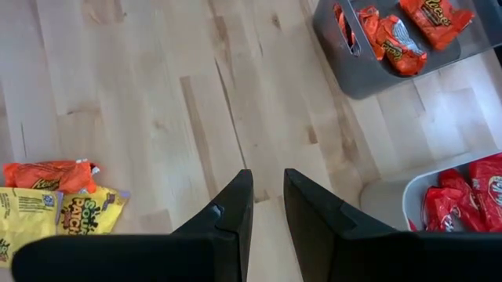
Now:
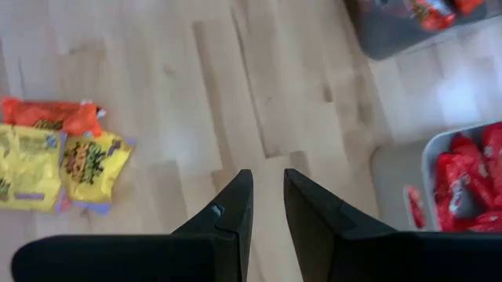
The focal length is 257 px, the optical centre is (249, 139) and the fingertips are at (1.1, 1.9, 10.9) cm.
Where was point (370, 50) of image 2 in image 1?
[349, 90]
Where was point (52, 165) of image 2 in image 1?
[49, 223]
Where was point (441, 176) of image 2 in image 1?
[432, 211]
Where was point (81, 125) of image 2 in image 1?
[76, 183]
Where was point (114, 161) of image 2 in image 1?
[108, 215]
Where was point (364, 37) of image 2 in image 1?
[343, 79]
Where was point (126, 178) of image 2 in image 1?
[120, 231]
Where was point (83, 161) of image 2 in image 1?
[79, 217]
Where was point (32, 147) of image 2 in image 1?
[31, 207]
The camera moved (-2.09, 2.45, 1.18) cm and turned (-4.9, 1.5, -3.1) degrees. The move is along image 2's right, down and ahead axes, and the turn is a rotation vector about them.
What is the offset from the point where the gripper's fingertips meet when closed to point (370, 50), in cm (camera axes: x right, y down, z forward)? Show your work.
Match in image 1: (349, 90)
Lens distortion: small
With the camera's turn undone = (349, 90) rotated by (4.9, -1.5, 3.1) degrees = (346, 73)
Shift in x = 346 - 370 = -24 px
Pixels from centre = 346 - 249 = 97 px
Depth = (focal length · move right - pixels from centre · move ahead) / shift = (257 · (-2.09) - 97 · 1.18) / (-24) = (-537.13 - 114.46) / (-24) = -651.59 / (-24) = 27.1 cm
Right of the camera ≈ 12.9 cm
Down from the camera ≈ -9.5 cm
From the fingertips = (right, down, depth) - fingertips = (12.9, -9.5, 27.1) - (1.1, 1.9, 10.9) = (11.8, -11.4, 16.2) cm
Would closing now pinch that exact spot? no
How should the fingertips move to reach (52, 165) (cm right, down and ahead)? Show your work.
Match in image 1: (49, 223)
Lens distortion: small
With the camera's turn undone = (49, 223) rotated by (4.9, -1.5, 3.1) degrees = (39, 190)
Shift in y = 190 - 165 = 25 px
Pixels from centre = 190 - 139 = 51 px
Depth = (focal length · move down - pixels from centre · move ahead) / shift = (257 · 2.45 - 51 · 1.18) / 25 = (629.65 - 60.18) / 25 = 569.47 / 25 = 22.8 cm
Right of the camera ≈ -17.8 cm
Down from the camera ≈ 2.4 cm
From the fingertips = (right, down, depth) - fingertips = (-17.8, 2.4, 22.8) - (1.1, 1.9, 10.9) = (-18.9, 0.5, 11.9) cm
Would closing now pinch that exact spot? no
